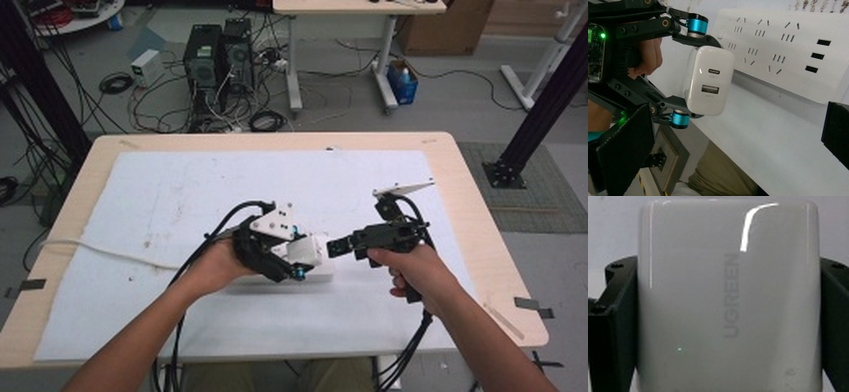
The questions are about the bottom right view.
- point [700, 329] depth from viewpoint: 8 centimeters
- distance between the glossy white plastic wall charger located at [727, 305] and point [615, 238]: 21 centimeters
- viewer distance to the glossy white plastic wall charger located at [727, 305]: 8 centimeters
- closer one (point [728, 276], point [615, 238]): point [728, 276]
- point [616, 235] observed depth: 26 centimeters
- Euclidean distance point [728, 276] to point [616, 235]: 21 centimeters
